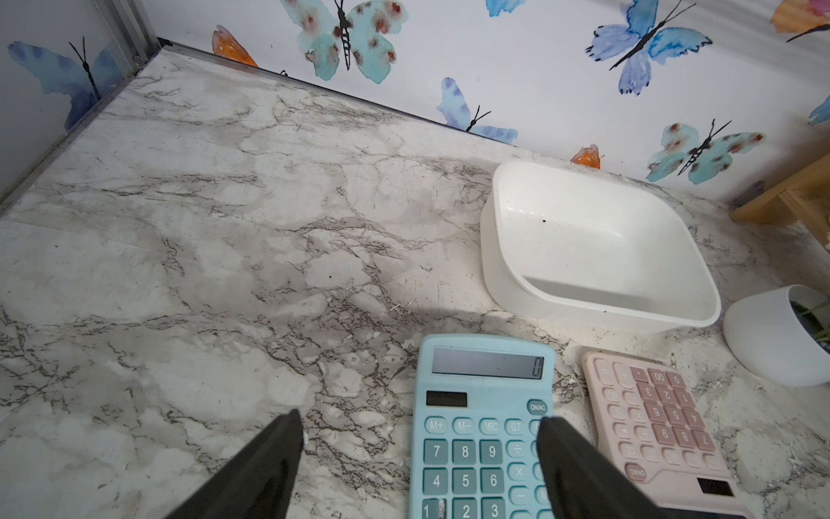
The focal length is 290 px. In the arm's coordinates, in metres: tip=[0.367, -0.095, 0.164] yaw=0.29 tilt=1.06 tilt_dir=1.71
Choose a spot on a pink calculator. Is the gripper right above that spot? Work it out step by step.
Pink calculator: pixel (655, 435)
Going straight down, the gripper lands at: (368, 449)
Offset right in the picture ≈ 0.249 m
Offset up in the picture ≈ 0.009 m
Picture right, in the arm's axes = (cos(yaw), sin(yaw)) = (cos(0.29), sin(0.29)) = (0.958, 0.286)
Picture up, in the arm's axes = (-sin(yaw), cos(yaw)) = (-0.286, 0.958)
Move = offset right × picture right + offset up × picture up = 0.249 × (0.958, 0.286) + 0.009 × (-0.286, 0.958) = (0.236, 0.080) m
New position = tip + move = (0.367, -0.095) + (0.236, 0.080) = (0.603, -0.015) m
Length of the move = √(0.236² + 0.080²) = 0.249 m
Lined up (within 0.02 m)? 0.249 ≥ 0.02, so no
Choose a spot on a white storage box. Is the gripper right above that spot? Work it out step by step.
White storage box: pixel (592, 256)
Going straight down, the gripper lands at: (368, 449)
Offset right in the picture ≈ 0.260 m
Offset up in the picture ≈ 0.194 m
Picture right, in the arm's axes = (cos(yaw), sin(yaw)) = (cos(0.29), sin(0.29)) = (0.958, 0.286)
Picture up, in the arm's axes = (-sin(yaw), cos(yaw)) = (-0.286, 0.958)
Move = offset right × picture right + offset up × picture up = 0.260 × (0.958, 0.286) + 0.194 × (-0.286, 0.958) = (0.194, 0.260) m
New position = tip + move = (0.367, -0.095) + (0.194, 0.260) = (0.561, 0.165) m
Length of the move = √(0.194² + 0.260²) = 0.324 m
Lined up (within 0.02 m)? 0.324 ≥ 0.02, so no
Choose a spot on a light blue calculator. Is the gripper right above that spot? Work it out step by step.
Light blue calculator: pixel (485, 377)
Going straight down, the gripper lands at: (368, 449)
Offset right in the picture ≈ 0.088 m
Offset up in the picture ≈ 0.046 m
Picture right, in the arm's axes = (cos(yaw), sin(yaw)) = (cos(0.29), sin(0.29)) = (0.958, 0.286)
Picture up, in the arm's axes = (-sin(yaw), cos(yaw)) = (-0.286, 0.958)
Move = offset right × picture right + offset up × picture up = 0.088 × (0.958, 0.286) + 0.046 × (-0.286, 0.958) = (0.071, 0.069) m
New position = tip + move = (0.367, -0.095) + (0.071, 0.069) = (0.438, -0.026) m
Length of the move = √(0.071² + 0.069²) = 0.099 m
Lined up (within 0.02 m)? 0.099 ≥ 0.02, so no
